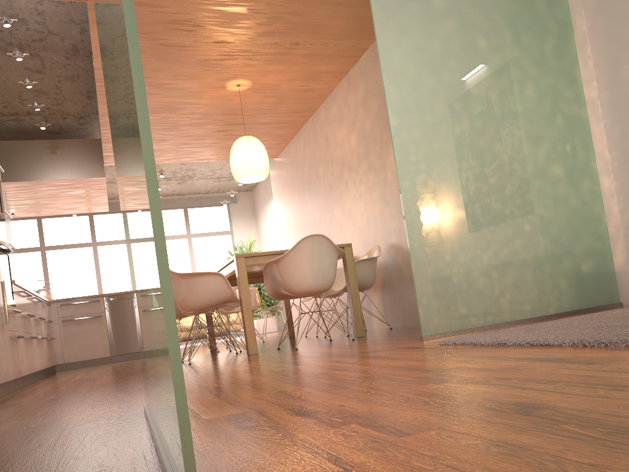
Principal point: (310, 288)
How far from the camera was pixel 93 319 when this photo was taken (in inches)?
271

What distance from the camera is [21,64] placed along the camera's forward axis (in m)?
5.91

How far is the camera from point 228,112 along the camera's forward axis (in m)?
6.52

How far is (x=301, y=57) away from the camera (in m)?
5.39

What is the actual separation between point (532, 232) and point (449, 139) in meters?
0.82

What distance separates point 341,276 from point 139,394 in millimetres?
3436

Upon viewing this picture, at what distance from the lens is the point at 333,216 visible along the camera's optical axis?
6771 mm

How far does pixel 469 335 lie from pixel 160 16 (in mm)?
3520

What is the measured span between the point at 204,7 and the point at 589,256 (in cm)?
347

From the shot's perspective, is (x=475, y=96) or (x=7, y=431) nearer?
(x=7, y=431)

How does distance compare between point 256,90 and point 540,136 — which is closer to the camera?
point 540,136

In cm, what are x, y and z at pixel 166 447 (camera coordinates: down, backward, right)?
(29, -99, -26)

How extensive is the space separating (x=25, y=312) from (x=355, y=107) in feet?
12.7

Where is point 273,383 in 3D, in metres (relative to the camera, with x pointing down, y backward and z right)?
(0.38, -2.16, -0.15)

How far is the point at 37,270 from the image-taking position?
11370 millimetres

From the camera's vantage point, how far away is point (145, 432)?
1.45m

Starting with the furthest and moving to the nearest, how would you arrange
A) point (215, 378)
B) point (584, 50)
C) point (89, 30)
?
point (89, 30) → point (584, 50) → point (215, 378)

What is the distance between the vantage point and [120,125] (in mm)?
1157

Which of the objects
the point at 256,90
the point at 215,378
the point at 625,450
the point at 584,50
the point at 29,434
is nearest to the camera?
the point at 625,450

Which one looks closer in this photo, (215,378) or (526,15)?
(215,378)

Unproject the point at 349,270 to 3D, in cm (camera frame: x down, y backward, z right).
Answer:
(-16, -465, 34)

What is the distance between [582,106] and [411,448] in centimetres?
367

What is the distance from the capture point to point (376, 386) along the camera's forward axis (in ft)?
5.50
